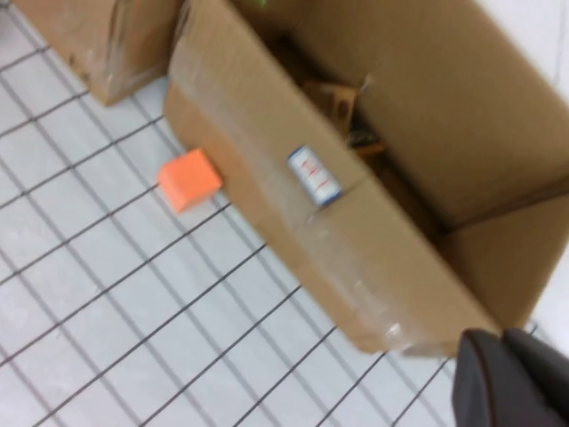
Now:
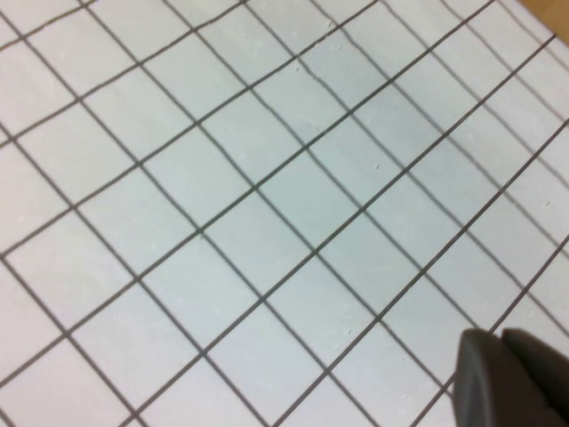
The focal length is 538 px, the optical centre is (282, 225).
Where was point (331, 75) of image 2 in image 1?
[95, 348]
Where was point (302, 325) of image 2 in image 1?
out of view
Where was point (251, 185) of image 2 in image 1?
out of view
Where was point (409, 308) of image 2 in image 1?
out of view
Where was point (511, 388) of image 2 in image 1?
on the gripper
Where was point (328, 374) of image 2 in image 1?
out of view
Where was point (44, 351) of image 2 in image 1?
out of view
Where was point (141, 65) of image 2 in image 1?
out of view
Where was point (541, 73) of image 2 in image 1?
[286, 331]
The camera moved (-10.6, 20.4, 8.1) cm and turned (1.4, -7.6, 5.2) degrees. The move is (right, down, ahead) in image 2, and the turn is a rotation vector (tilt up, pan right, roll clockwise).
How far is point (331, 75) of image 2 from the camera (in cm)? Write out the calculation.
Match in image 1: (95, 348)
Lens distortion: small
With the camera's turn undone = (95, 348) rotated by (-1.4, 7.6, -5.2) degrees = (183, 370)
Shift in y = 370 - 75 = 295 px
Pixels from centre = 370 - 225 = 145 px
Depth = (focal length * move down - pixels from centre * move ahead) / shift = (538 * 20.4 - 145 * 8.1) / 295 = (10975.2 - 1174.5) / 295 = 9800.7 / 295 = 33.2 cm
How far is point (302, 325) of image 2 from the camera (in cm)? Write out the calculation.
Match in image 1: out of view, so can't triangulate
Estimated depth ≈ 28.0 cm
